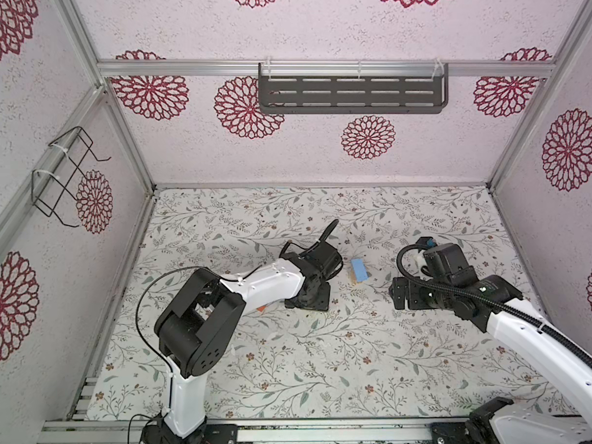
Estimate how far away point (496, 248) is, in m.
1.08
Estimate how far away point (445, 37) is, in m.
0.91
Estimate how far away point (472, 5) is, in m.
0.85
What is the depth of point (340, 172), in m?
1.25
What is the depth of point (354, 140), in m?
1.17
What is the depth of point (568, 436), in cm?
50.7
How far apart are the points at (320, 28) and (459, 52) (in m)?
0.36
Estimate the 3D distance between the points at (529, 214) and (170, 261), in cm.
108.1
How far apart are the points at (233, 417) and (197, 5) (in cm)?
93.4
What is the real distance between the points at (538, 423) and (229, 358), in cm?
62.7
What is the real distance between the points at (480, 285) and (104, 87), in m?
1.01
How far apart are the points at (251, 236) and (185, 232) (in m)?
0.20
